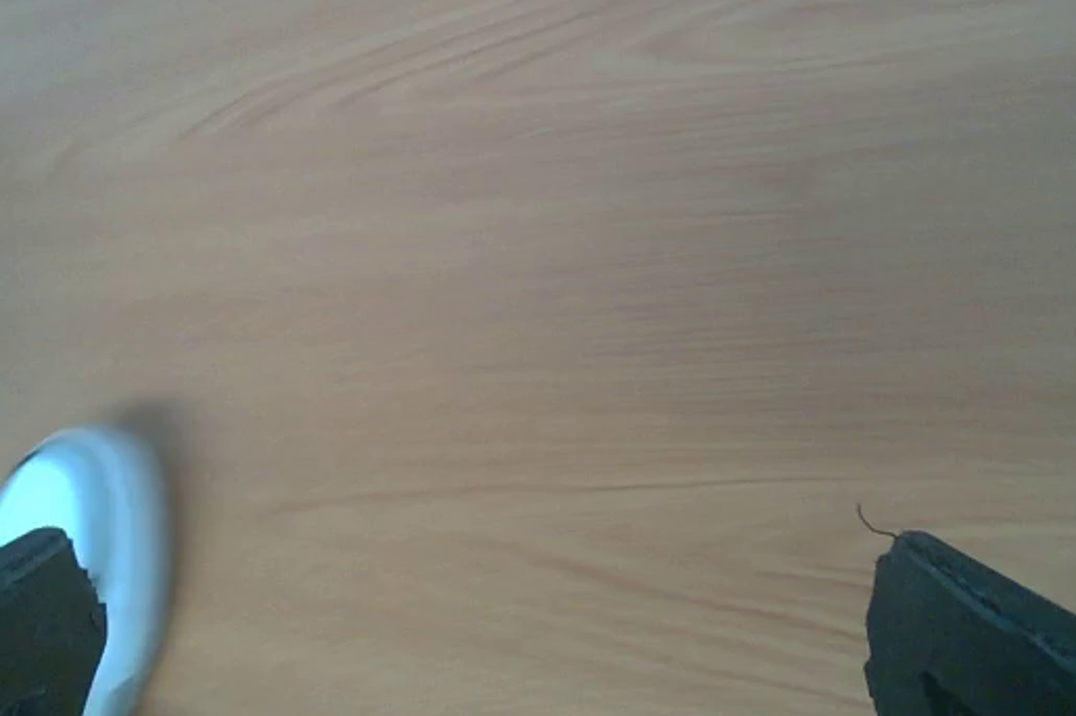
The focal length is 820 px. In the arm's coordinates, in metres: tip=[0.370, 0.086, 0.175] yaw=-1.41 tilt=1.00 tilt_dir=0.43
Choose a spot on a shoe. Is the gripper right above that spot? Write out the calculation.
Shoe: at (88, 483)
Spot straight below the gripper: (700, 669)
Gap right in the image ≈ -0.209 m
Gap up in the image ≈ 0.061 m
Image right, in the arm's axes = (cos(yaw), sin(yaw)) = (cos(-1.41), sin(-1.41)) = (0.160, -0.987)
Image up, in the arm's axes = (-sin(yaw), cos(yaw)) = (0.987, 0.160)
Move = gap right · image right + gap up · image up = -0.209 · (0.160, -0.987) + 0.061 · (0.987, 0.160) = (0.027, 0.216) m
Target = tip + move = (0.370, 0.086) + (0.027, 0.216) = (0.397, 0.302) m
Distance to move = √(0.027² + 0.216²) = 0.218 m
Lined up (within 0.02 m)? 0.218 ≥ 0.02, so no
